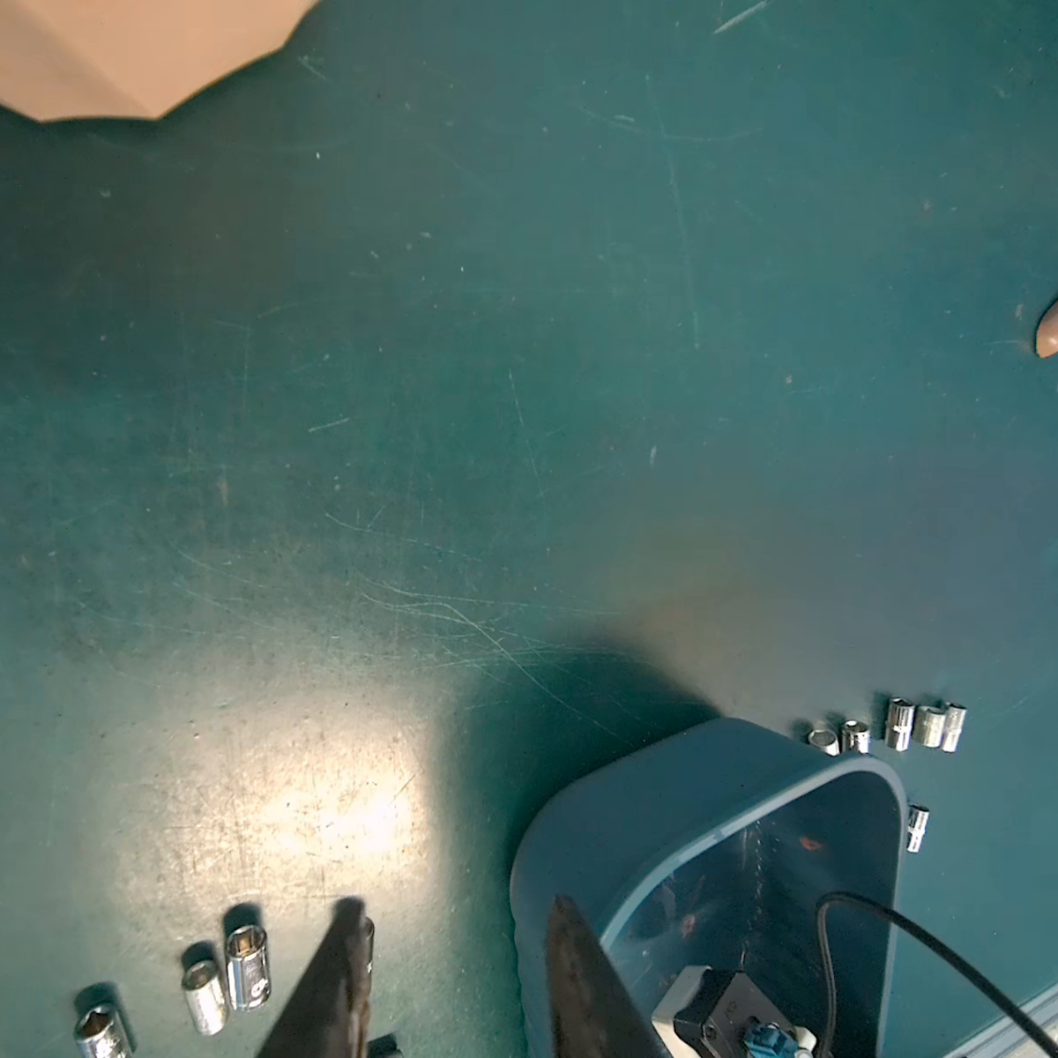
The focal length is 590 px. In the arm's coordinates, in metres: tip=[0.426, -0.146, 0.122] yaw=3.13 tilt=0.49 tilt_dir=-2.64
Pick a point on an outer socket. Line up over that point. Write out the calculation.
Outer socket: at (247, 942)
Going straight down, the gripper lands at: (321, 642)
Offset right in the picture: about -0.030 m
Offset up in the picture: about -0.096 m
Picture right, in the arm's axes = (cos(yaw), sin(yaw)) = (cos(3.13), sin(3.13)) = (-1.000, 0.012)
Picture up, in the arm's axes = (-sin(yaw), cos(yaw)) = (-0.012, -1.000)
Move = offset right * picture right + offset up * picture up = -0.030 * (-1.000, 0.012) + (-0.096) * (-0.012, -1.000) = (0.031, 0.096) m
Goal = tip + move = (0.426, -0.146) + (0.031, 0.096) = (0.457, -0.050) m
Distance to move = sqrt(0.031^2 + 0.096^2) = 0.101 m
Lined up to begin with (within 0.02 m)? 0.101 >= 0.02, so no
